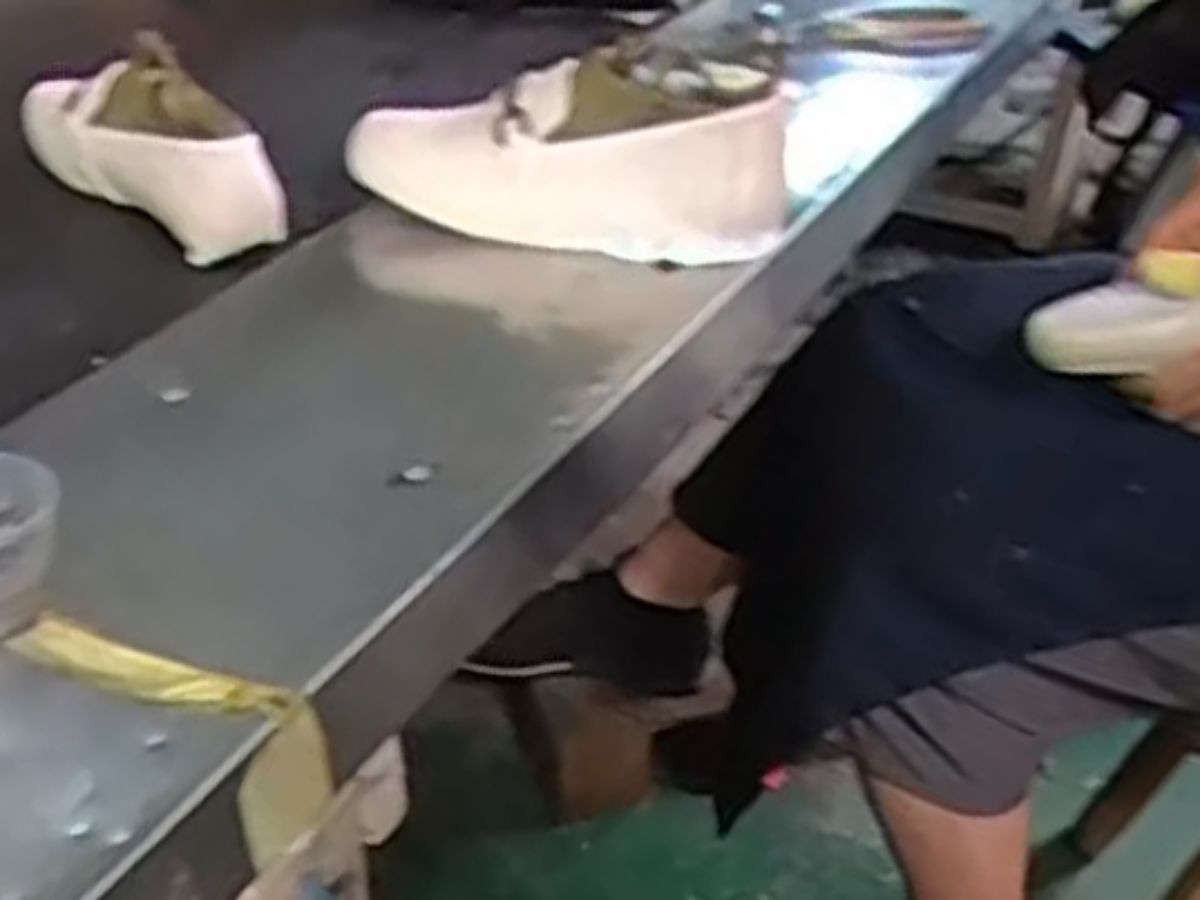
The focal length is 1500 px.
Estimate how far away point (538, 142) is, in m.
0.768
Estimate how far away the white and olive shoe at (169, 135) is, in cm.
90.7
